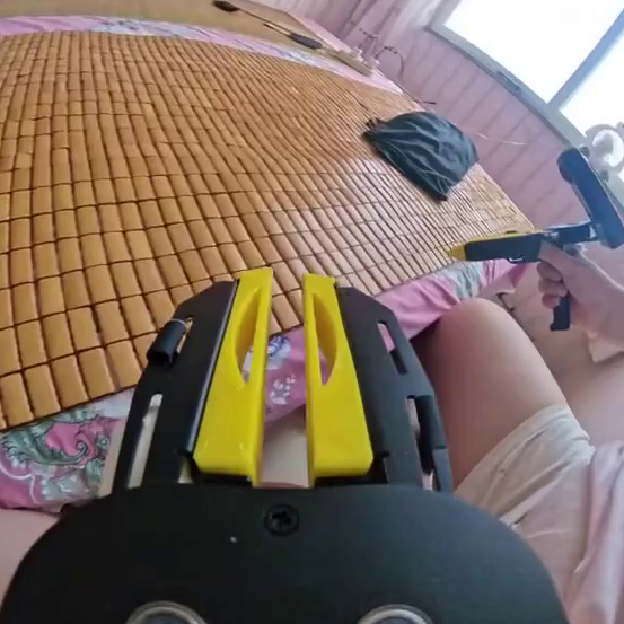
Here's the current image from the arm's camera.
Along the viewing direction, how far away is the spot at pixel (96, 265)?
A. 14 centimetres
B. 25 centimetres
C. 4 centimetres
D. 8 centimetres
B
Estimate depth: the spot at pixel (91, 407).
A. 20 centimetres
B. 11 centimetres
A
What's the straight distance from the spot at pixel (550, 350) over to the spot at pixel (265, 495)?
A. 451 centimetres
B. 209 centimetres
C. 45 centimetres
D. 97 centimetres
B
Using depth, how far is the spot at pixel (223, 152) from the spot at pixel (91, 407)?
A. 22 centimetres
B. 65 centimetres
C. 38 centimetres
D. 113 centimetres
C
the spot at pixel (550, 350) or the spot at pixel (223, 152) nearer to camera
A. the spot at pixel (550, 350)
B. the spot at pixel (223, 152)
B
Find the depth of the spot at pixel (469, 394).
A. 38 centimetres
B. 65 centimetres
A
What distance separates the spot at pixel (66, 290) from the camera?
A. 12 centimetres
B. 3 centimetres
C. 6 centimetres
D. 22 centimetres
D
